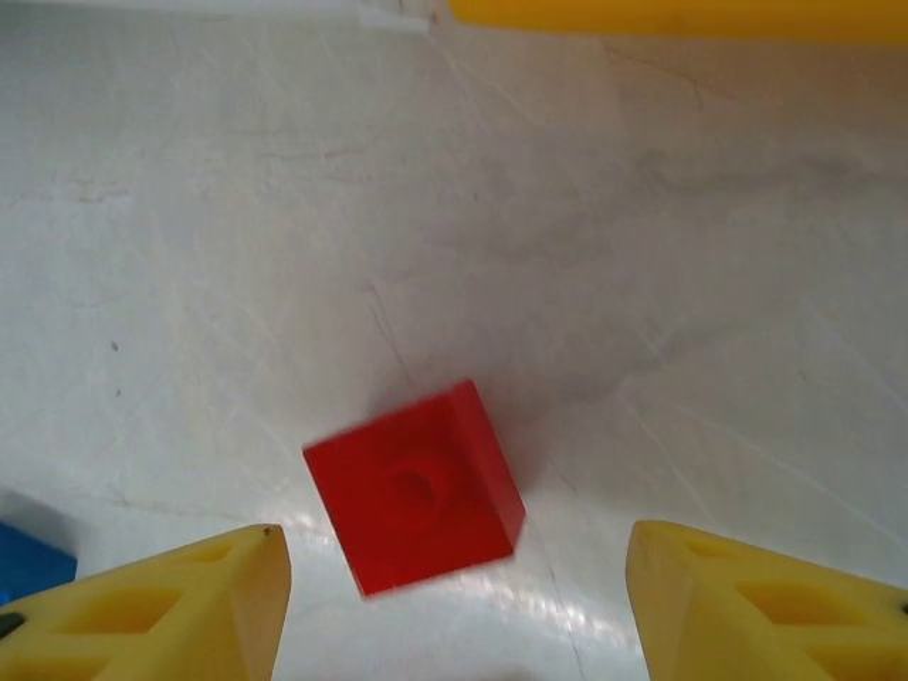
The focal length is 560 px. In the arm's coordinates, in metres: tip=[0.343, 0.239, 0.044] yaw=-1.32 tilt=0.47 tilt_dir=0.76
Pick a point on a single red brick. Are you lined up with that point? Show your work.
Single red brick: pixel (416, 487)
Spot straight below the gripper: (466, 535)
Error right in the image ≈ -0.009 m
Error up in the image ≈ 0.009 m
Image right, in the arm's axes = (cos(yaw), sin(yaw)) = (cos(-1.32), sin(-1.32)) = (0.248, -0.969)
Image up, in the arm's axes = (-sin(yaw), cos(yaw)) = (0.969, 0.248)
Move = error right × image right + error up × image up = -0.009 × (0.248, -0.969) + 0.009 × (0.969, 0.248) = (0.006, 0.011) m
Goal = tip + move = (0.343, 0.239) + (0.006, 0.011) = (0.349, 0.250) m
Distance to move = √(0.006² + 0.011²) = 0.013 m
Lined up (within 0.02 m)? 0.013 < 0.02, so yes
